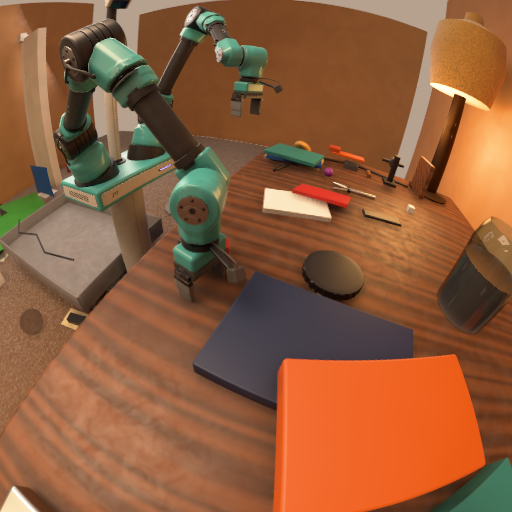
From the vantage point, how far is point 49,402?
26.6cm

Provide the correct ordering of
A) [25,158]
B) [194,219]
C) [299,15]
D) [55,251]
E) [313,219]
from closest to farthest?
[194,219] → [313,219] → [55,251] → [25,158] → [299,15]

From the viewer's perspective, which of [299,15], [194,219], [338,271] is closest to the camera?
[194,219]

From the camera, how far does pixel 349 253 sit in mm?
661

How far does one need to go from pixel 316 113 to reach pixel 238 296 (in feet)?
13.188

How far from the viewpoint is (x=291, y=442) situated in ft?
0.760

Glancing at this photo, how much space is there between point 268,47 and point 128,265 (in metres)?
3.967

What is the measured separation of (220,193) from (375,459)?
1.399 ft

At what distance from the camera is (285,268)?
1.927ft

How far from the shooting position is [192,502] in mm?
210

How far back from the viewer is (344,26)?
248.4 cm

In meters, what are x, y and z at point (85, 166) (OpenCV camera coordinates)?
(-0.585, -0.307, 0.685)

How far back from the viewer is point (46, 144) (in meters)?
2.096

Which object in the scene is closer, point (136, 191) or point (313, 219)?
point (313, 219)

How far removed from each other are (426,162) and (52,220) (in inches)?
103.26

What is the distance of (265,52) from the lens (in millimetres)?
589

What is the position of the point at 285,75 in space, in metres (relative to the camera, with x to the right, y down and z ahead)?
(0.473, -2.896, 3.287)

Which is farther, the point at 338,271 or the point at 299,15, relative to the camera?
the point at 299,15

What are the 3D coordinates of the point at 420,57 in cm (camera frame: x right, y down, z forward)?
(248.9, -300.3, 235.6)

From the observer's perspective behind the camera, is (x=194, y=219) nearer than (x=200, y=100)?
Yes

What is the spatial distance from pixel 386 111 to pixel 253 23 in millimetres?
2583

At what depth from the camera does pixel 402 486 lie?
0.574 feet

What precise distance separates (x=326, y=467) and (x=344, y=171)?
1.276 metres
